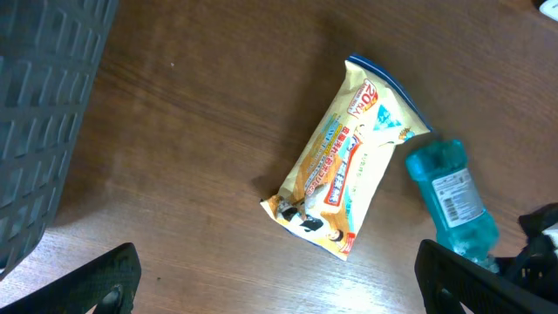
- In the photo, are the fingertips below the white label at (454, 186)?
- Yes
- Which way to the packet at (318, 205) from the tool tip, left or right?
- Right
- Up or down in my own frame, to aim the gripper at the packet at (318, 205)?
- Down
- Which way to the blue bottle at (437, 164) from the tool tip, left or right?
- Right
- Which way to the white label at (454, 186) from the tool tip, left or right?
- Right
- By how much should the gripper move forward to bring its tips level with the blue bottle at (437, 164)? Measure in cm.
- Approx. 23 centimeters
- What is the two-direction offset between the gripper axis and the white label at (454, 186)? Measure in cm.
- 20 centimeters right / 10 centimeters down
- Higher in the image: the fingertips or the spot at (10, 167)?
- The spot at (10, 167)
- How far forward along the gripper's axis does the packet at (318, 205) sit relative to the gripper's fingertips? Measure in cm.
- Approx. 17 centimeters
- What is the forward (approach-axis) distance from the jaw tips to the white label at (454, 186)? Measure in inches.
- Approx. 8 inches
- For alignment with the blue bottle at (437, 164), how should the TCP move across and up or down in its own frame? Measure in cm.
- 19 centimeters right / 8 centimeters down
